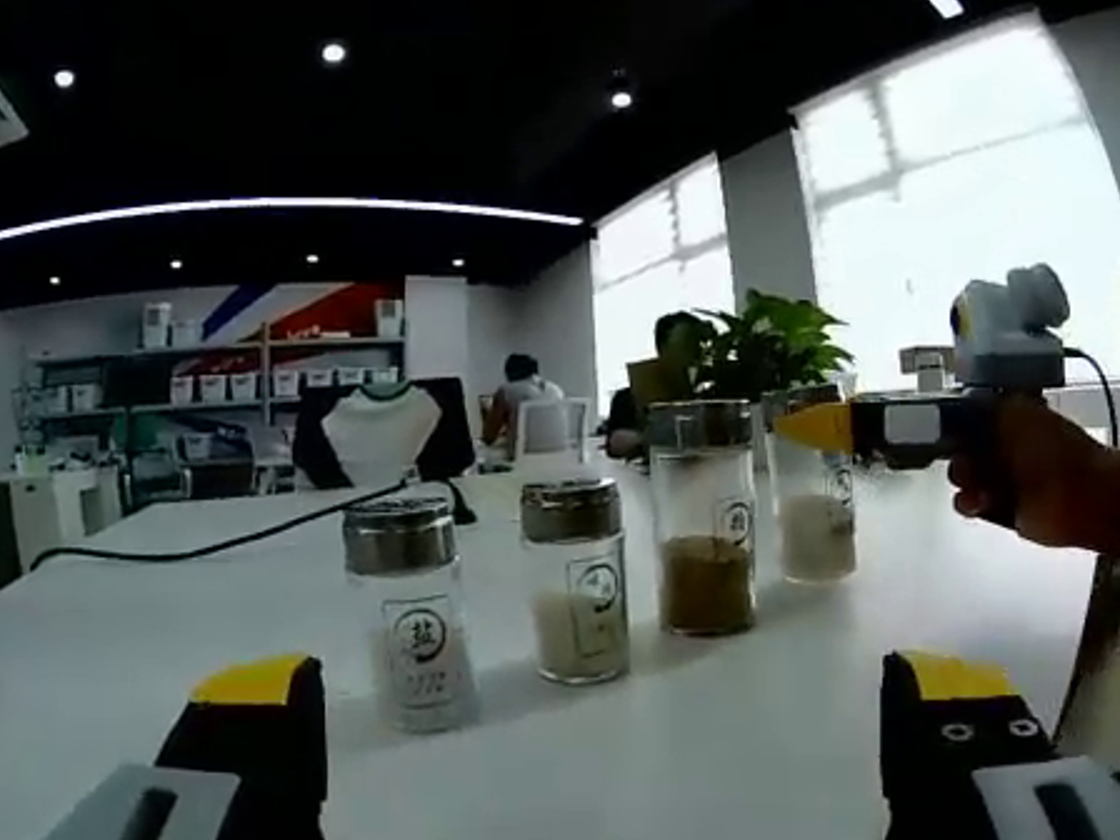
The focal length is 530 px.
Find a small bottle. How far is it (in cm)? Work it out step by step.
Position in the image: (571, 521)
Endpoints: (533, 586), (622, 576)
Span in the image = √((622 − 533)² + (586 − 576)²) = 90 px
True span ≈ 3.8 cm
Depth = focal length × true span ÷ span in the image = 530 × 3.8 ÷ 90 = 22.4 cm
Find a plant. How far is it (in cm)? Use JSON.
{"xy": [766, 348], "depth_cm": 96.6}
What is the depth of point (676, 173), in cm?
346.7
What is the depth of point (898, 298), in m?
2.239
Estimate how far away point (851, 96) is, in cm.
225.3
